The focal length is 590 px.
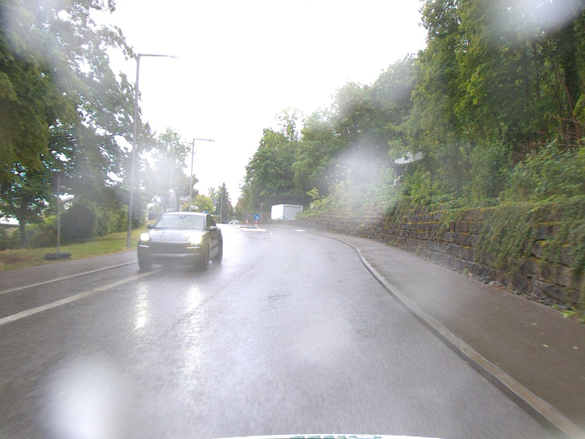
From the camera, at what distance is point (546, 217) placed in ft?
38.5

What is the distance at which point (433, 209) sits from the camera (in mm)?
24630

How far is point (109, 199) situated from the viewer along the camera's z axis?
31662 mm

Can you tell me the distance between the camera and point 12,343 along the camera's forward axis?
7291 millimetres

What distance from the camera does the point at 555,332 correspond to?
314 inches

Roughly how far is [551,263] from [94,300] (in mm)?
8568

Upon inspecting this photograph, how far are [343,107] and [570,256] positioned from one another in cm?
6920

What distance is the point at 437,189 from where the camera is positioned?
26.8 metres

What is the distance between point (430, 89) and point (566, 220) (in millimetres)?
21480

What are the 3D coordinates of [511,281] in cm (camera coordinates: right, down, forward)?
(476, 128, 1274)

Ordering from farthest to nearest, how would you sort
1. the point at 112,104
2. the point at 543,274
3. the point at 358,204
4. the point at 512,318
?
the point at 358,204 → the point at 112,104 → the point at 543,274 → the point at 512,318

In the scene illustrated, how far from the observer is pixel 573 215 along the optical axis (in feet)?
34.1

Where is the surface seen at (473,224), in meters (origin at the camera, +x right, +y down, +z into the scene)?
(5.31, 0.12, 17.19)

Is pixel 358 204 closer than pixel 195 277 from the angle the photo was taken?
No

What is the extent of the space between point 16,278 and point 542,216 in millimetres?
11570

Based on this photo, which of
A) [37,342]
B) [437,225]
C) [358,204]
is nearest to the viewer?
[37,342]

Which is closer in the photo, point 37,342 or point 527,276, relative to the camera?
point 37,342

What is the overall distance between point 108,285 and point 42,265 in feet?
14.2

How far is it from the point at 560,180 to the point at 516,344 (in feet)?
19.2

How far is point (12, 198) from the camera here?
99.7 feet

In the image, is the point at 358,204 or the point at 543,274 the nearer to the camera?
the point at 543,274

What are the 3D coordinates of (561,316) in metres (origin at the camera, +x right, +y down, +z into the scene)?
(4.30, 1.47, 9.34)

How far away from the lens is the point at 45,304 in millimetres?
10381
